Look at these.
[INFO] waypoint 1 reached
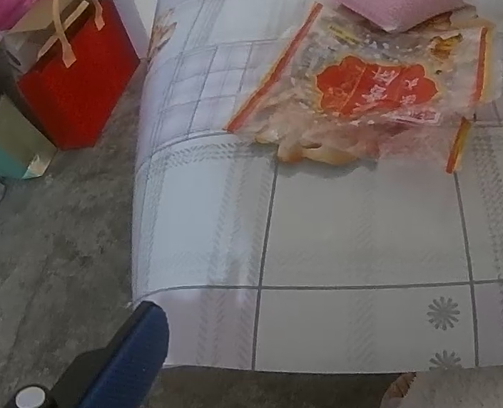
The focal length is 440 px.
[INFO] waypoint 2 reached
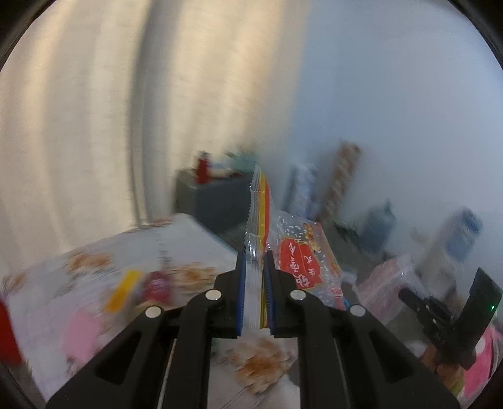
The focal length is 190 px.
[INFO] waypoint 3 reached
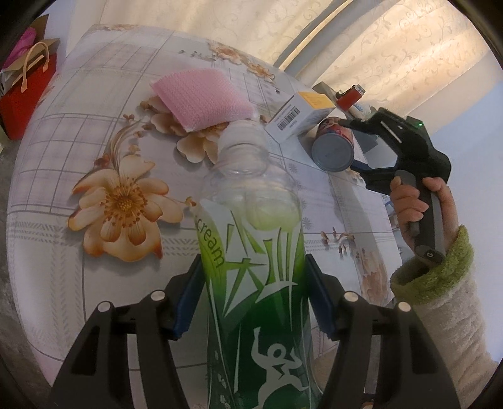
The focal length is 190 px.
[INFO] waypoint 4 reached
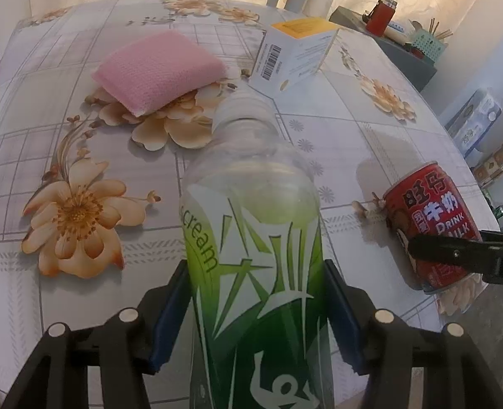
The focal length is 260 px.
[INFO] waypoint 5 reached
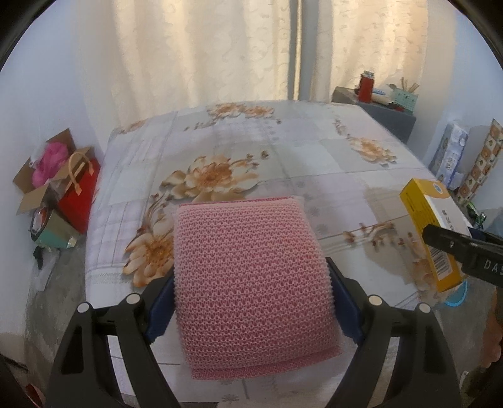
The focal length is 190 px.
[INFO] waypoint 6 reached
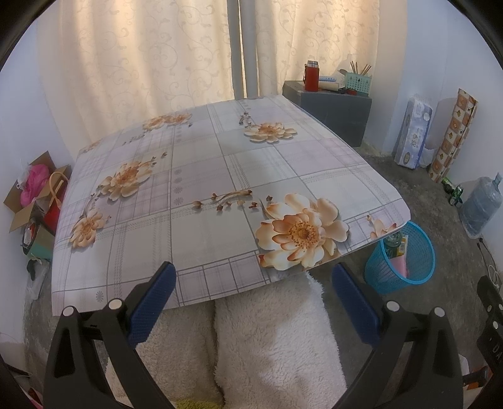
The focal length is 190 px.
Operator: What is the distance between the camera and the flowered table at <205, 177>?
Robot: Approx. 11.7 inches.
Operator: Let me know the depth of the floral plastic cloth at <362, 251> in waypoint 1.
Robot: Approx. 7.8 inches.
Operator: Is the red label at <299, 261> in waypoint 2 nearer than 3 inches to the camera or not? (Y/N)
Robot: N.
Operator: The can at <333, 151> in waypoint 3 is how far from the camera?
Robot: Approx. 9.8 inches.
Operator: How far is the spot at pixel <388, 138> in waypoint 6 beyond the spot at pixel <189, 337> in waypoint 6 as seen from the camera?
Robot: Approx. 34.3 inches.
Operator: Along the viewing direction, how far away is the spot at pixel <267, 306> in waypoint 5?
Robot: Approx. 3.2 inches.
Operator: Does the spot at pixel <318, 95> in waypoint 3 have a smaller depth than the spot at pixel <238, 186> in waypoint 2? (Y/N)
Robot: Y.
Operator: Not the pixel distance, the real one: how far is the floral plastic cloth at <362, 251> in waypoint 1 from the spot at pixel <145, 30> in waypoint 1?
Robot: Approx. 44.5 inches.
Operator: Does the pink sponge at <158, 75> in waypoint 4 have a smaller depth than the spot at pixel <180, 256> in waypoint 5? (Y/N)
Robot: N.
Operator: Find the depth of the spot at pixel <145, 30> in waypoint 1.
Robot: Approx. 45.1 inches.
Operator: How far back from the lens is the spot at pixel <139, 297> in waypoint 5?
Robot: Approx. 2.6 inches.
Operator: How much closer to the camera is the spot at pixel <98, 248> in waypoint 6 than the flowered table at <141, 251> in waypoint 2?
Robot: 10.0 inches.
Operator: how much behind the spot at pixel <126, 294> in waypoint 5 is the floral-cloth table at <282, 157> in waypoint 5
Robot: Approx. 5.5 inches.
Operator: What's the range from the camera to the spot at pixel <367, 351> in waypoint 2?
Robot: Approx. 1.7 inches.
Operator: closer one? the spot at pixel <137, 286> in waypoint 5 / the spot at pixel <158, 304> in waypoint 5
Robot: The spot at pixel <158, 304> in waypoint 5.
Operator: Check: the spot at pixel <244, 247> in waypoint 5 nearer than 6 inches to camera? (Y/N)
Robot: Y.
